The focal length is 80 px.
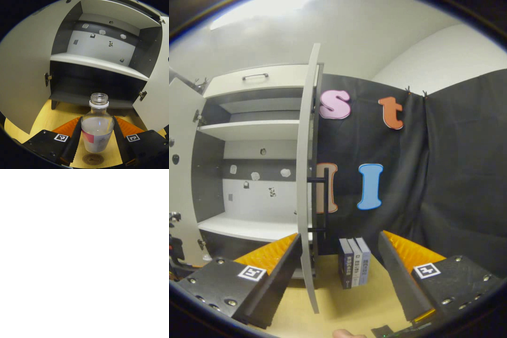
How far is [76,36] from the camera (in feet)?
1.41

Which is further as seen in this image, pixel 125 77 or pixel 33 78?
pixel 125 77

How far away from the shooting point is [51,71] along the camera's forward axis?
0.917 ft

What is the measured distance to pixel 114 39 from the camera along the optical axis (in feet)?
1.35

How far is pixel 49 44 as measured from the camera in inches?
7.78

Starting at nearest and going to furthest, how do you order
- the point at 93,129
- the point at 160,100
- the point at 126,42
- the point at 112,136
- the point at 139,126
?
the point at 93,129, the point at 160,100, the point at 112,136, the point at 139,126, the point at 126,42

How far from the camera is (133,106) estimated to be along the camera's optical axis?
0.30 metres

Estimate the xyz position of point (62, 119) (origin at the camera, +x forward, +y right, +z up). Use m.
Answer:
(0.312, -0.114, -0.189)

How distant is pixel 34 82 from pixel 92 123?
0.18 meters

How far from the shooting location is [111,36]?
404mm

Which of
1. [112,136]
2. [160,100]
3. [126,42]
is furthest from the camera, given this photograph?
[126,42]

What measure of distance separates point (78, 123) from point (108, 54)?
509mm

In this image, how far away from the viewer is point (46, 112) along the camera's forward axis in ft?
1.08

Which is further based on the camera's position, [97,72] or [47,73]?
[97,72]

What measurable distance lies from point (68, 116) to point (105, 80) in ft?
1.16

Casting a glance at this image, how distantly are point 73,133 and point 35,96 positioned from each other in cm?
16.7

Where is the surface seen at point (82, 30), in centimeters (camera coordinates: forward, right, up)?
(40.4, -3.5, 43.4)

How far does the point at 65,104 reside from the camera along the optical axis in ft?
1.33

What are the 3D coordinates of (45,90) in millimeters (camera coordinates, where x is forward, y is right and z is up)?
(251, -144, -22)

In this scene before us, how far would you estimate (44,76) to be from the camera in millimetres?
224

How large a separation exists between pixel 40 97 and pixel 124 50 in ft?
1.92

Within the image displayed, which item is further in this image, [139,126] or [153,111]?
[139,126]

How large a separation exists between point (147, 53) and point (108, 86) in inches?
13.83
